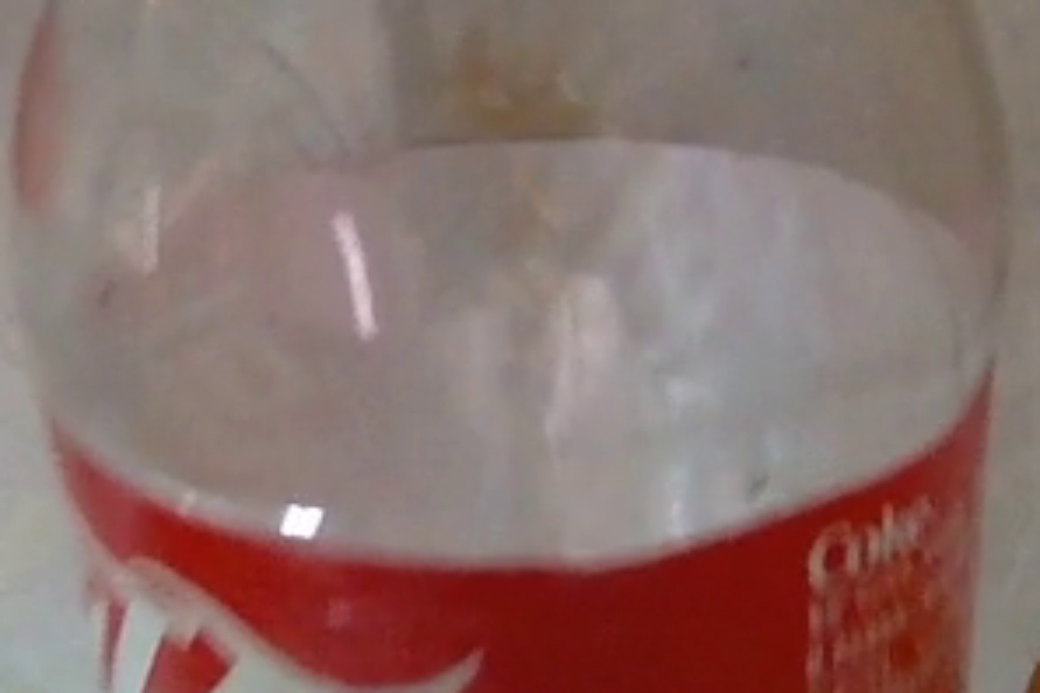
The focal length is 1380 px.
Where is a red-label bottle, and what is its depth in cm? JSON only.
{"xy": [534, 533], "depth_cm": 6.6}
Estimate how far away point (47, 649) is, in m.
0.15
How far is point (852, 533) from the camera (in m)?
0.07
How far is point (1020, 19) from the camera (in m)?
0.11
